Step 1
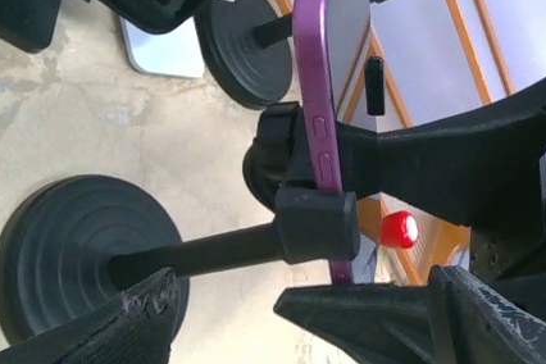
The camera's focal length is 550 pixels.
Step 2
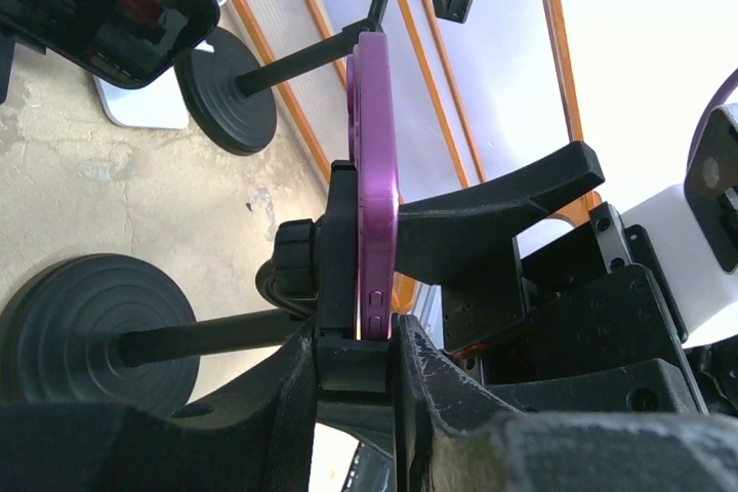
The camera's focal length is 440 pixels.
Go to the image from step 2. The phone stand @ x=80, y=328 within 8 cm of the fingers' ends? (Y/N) N
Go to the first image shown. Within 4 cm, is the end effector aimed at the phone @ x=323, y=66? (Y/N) N
